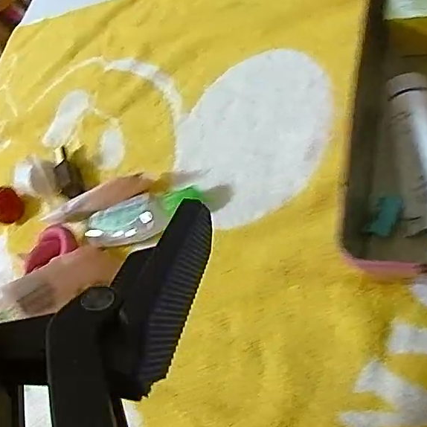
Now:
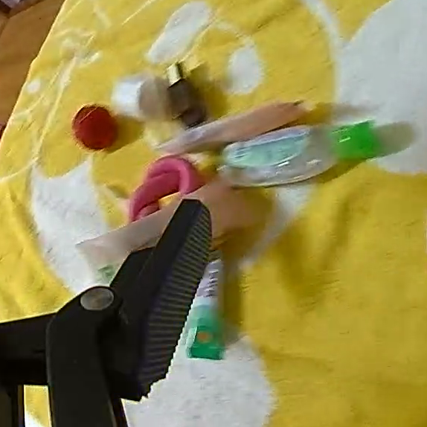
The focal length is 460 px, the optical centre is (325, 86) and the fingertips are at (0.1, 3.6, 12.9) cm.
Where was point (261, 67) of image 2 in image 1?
[123, 144]
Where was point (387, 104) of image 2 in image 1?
[213, 169]
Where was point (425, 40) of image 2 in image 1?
[246, 108]
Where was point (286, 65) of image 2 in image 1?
[141, 142]
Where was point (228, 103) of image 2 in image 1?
[99, 178]
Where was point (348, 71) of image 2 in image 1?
[185, 143]
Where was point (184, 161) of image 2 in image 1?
[64, 229]
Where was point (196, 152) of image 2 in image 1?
[72, 220]
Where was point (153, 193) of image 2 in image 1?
[41, 257]
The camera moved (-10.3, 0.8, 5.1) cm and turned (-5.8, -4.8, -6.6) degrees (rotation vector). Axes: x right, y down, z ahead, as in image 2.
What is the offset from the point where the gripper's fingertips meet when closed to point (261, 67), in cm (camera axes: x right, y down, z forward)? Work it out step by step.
Match in image 1: (123, 144)
Lens distortion: too large to triangulate
Depth by eye ≈ 34.3 cm
Right of the camera = (x - centre x) × depth / focal length = (261 - 325) × 34.3 / 460 = -4.8 cm
Down from the camera = (y - centre y) × depth / focal length = (67 - 86) × 34.3 / 460 = -1.4 cm
From the fingertips = (right, down, depth) - fingertips = (-4.8, -1.4, 34.3) - (0.1, 3.6, 12.9) = (-4.9, -5.0, 21.4) cm
Would closing now pinch that exact spot? no
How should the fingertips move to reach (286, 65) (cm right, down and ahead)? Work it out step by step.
Match in image 1: (141, 142)
Lens distortion: too large to triangulate
Depth by eye ≈ 33.9 cm
Right of the camera = (x - centre x) × depth / focal length = (286 - 325) × 33.9 / 460 = -2.9 cm
Down from the camera = (y - centre y) × depth / focal length = (65 - 86) × 33.9 / 460 = -1.5 cm
From the fingertips = (right, down, depth) - fingertips = (-2.9, -1.5, 33.9) - (0.1, 3.6, 12.9) = (-3.0, -5.1, 21.0) cm
Would closing now pinch that exact spot? no
